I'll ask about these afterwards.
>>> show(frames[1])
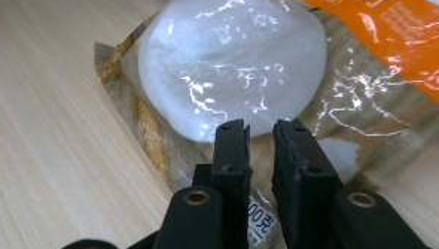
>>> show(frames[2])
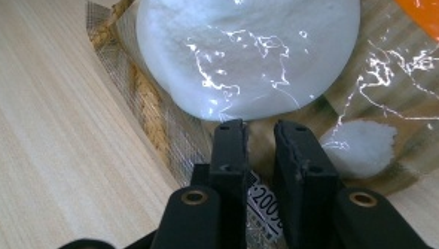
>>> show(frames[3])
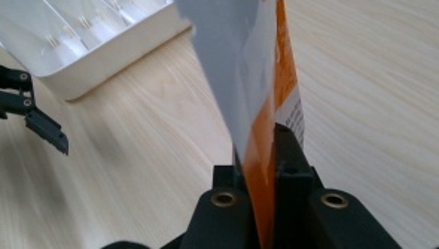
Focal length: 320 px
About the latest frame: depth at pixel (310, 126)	30 centimetres
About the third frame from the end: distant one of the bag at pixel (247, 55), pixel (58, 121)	Pixel (58, 121)
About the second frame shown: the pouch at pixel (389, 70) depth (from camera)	11 centimetres
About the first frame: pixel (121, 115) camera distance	18 centimetres
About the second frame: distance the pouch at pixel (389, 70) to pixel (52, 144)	14 centimetres
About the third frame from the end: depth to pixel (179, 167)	15 centimetres
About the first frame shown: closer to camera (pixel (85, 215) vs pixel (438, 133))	Pixel (438, 133)
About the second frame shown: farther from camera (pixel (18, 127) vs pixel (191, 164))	Pixel (18, 127)
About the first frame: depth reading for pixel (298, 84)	14 centimetres
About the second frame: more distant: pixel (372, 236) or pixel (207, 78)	Pixel (207, 78)
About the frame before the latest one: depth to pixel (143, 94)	14 centimetres
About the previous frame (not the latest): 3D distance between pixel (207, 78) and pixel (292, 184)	6 centimetres
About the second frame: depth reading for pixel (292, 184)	7 centimetres
